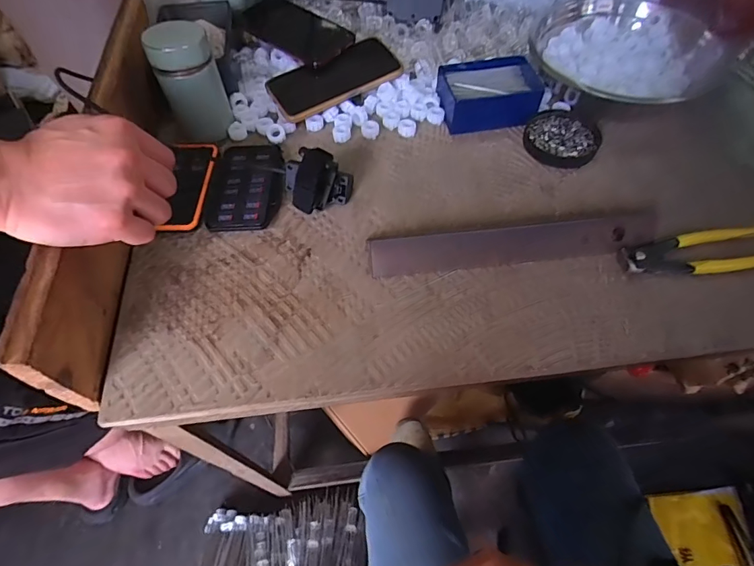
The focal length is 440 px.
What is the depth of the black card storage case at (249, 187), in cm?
49.4
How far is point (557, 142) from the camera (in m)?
0.526
